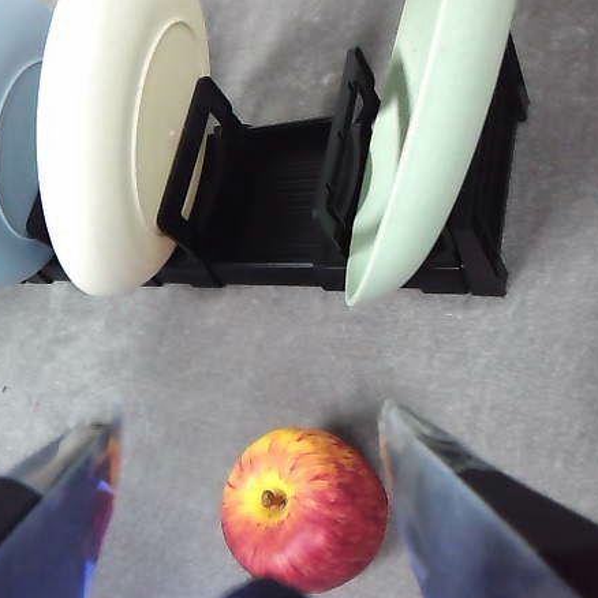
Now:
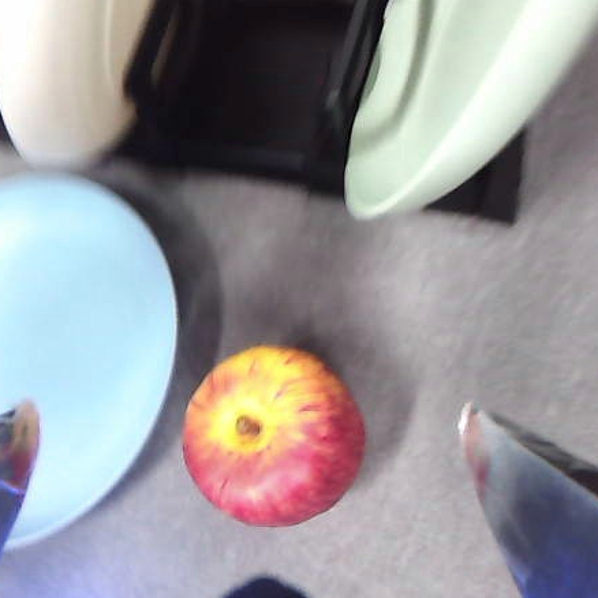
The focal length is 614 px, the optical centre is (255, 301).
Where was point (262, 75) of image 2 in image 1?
[279, 200]
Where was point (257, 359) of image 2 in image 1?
[275, 438]
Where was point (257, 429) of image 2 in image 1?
[280, 501]
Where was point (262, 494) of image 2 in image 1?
[286, 559]
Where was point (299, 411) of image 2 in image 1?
[311, 481]
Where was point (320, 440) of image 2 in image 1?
[330, 505]
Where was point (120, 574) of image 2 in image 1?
out of view
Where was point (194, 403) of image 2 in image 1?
[228, 483]
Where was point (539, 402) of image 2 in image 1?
[548, 456]
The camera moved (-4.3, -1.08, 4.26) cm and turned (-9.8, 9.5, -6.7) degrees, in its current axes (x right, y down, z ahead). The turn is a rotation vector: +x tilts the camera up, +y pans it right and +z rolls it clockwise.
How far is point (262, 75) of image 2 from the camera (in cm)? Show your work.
Same point in image 1: (279, 200)
Lens distortion: small
Without the rotation = (279, 200) rotated by (9.8, -9.5, 6.7) degrees = (194, 85)
Parallax in x = 194 − 262 = -68 px
Pixels from centre = 194 − 255 = -61 px
Depth = (focal length × move right − pixels from centre × move ahead) ÷ parallax = (614 × (-4.3) − (-61) × 4.26) ÷ (-68) = (-2640.2 − (-259.86)) ÷ (-68) = -2380.34 ÷ (-68) = 35.0 cm
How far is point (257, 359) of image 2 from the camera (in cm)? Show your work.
Same point in image 1: (275, 438)
Lens distortion: small
Without the rotation = (275, 438) rotated by (9.8, -9.5, 6.7) degrees = (164, 327)
Parallax in x = 164 − 257 = -93 px
Pixels from centre = 164 − 255 = -91 px
Depth = (focal length × move right − pixels from centre × move ahead) ÷ parallax = (614 × (-4.3) − (-91) × 4.26) ÷ (-93) = (-2640.2 − (-387.66)) ÷ (-93) = -2252.54 ÷ (-93) = 24.2 cm
